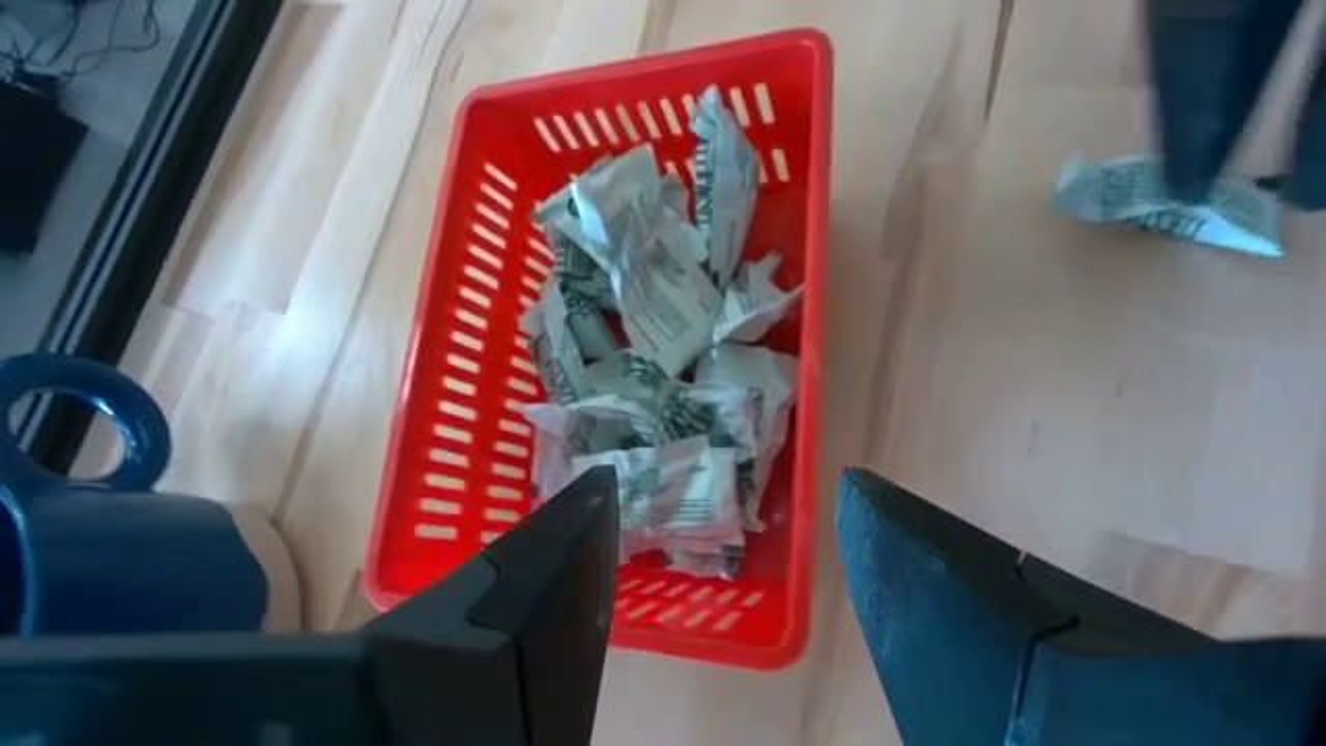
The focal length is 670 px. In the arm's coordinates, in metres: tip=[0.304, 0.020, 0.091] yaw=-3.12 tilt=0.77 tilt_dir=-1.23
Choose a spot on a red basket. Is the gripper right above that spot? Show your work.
Red basket: at (541, 125)
Going straight down, the gripper lands at: (799, 556)
Gap right in the image ≈ -0.064 m
Gap up in the image ≈ 0.128 m
Image right, in the arm's axes = (cos(yaw), sin(yaw)) = (cos(-3.12), sin(-3.12)) = (-1.000, -0.022)
Image up, in the arm's axes = (-sin(yaw), cos(yaw)) = (0.022, -1.000)
Move = gap right × image right + gap up × image up = -0.064 × (-1.000, -0.022) + 0.128 × (0.022, -1.000) = (0.067, -0.127) m
Target = tip + move = (0.304, 0.020) + (0.067, -0.127) = (0.371, -0.107) m
Length of the move = √(0.067² + (-0.127)²) = 0.144 m
Lined up (within 0.02 m)? 0.144 ≥ 0.02, so no
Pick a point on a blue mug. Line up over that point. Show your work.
Blue mug: at (127, 558)
Going straight down, the gripper lands at: (799, 556)
Gap right in the image ≈ -0.187 m
Gap up in the image ≈ 0.001 m
Image right, in the arm's axes = (cos(yaw), sin(yaw)) = (cos(-3.12), sin(-3.12)) = (-1.000, -0.022)
Image up, in the arm's axes = (-sin(yaw), cos(yaw)) = (0.022, -1.000)
Move = gap right × image right + gap up × image up = -0.187 × (-1.000, -0.022) + 0.001 × (0.022, -1.000) = (0.187, 0.003) m
Target = tip + move = (0.304, 0.020) + (0.187, 0.003) = (0.491, 0.023) m
Length of the move = √(0.187² + 0.003²) = 0.187 m
Lined up before moving (within 0.02 m)? 0.187 ≥ 0.02, so no
